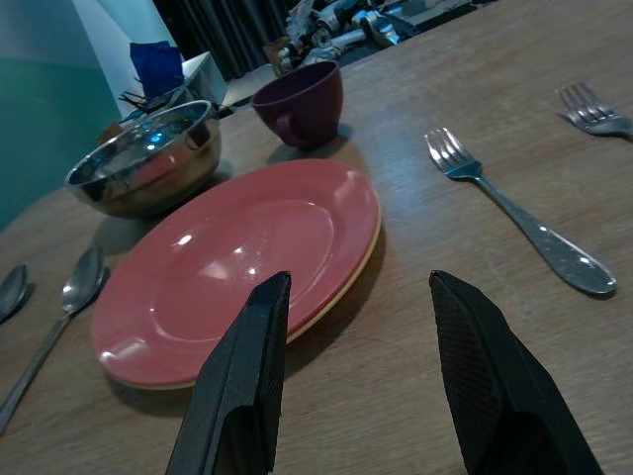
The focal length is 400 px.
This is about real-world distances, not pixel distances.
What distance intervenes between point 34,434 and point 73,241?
0.279m

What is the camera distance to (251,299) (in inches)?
3.57

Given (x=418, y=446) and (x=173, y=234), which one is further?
(x=173, y=234)

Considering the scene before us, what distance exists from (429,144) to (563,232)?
14.5 centimetres

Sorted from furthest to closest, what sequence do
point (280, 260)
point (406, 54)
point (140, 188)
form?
point (406, 54) > point (140, 188) > point (280, 260)

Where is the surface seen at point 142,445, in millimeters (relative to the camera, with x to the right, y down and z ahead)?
(-86, 106, 200)

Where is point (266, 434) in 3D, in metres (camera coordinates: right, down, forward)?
(-0.009, 0.036, 0.071)

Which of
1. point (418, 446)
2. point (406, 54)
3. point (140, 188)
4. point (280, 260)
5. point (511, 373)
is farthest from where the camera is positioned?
point (406, 54)

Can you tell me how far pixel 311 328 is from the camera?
8.52 inches

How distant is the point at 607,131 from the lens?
0.824 ft

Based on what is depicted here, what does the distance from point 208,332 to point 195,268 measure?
0.077 metres

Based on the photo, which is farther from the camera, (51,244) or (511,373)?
(51,244)

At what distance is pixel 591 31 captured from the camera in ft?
1.277

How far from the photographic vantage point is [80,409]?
9.43 inches

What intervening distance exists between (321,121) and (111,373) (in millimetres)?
268

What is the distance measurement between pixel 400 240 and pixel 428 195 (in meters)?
0.048

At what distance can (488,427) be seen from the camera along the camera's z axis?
0.072 m

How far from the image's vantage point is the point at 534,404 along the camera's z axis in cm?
6.8

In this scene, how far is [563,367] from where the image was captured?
0.151 meters

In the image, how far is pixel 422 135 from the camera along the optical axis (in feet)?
1.145

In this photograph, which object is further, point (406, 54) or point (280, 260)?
point (406, 54)

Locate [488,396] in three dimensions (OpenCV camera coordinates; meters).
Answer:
(0.031, 0.029, 0.072)

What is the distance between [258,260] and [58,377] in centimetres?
15.6
